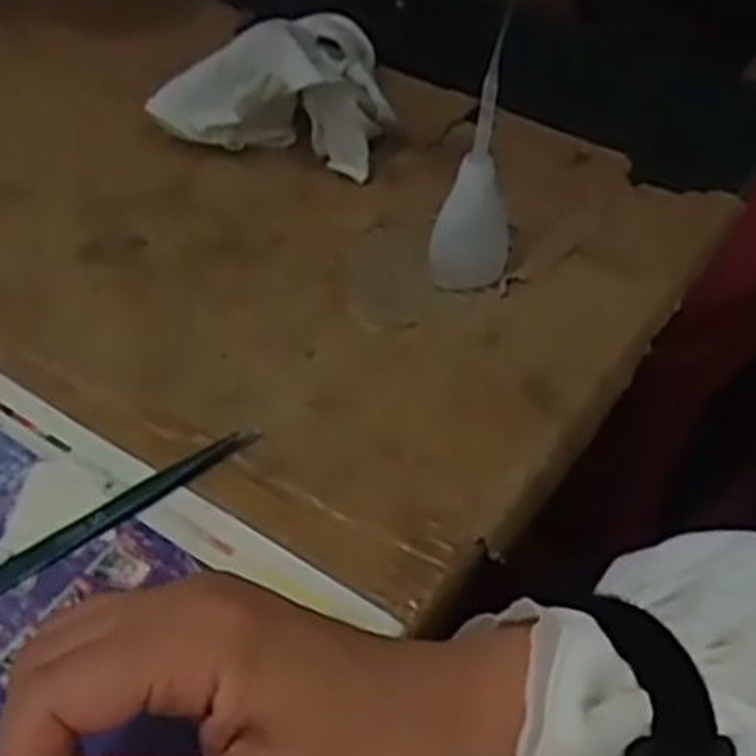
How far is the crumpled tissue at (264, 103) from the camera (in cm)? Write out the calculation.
Opposite edges: (184, 71), (395, 122)
Actual size ≈ 11.3 cm
Size in the image = sqrt((395 - 184)^2 + (122 - 71)^2) = 217 px
Focal length ≈ 1020 px
Depth = focal length * actual size / size in the image = 1020 * 11.3 / 217 = 53.1 cm
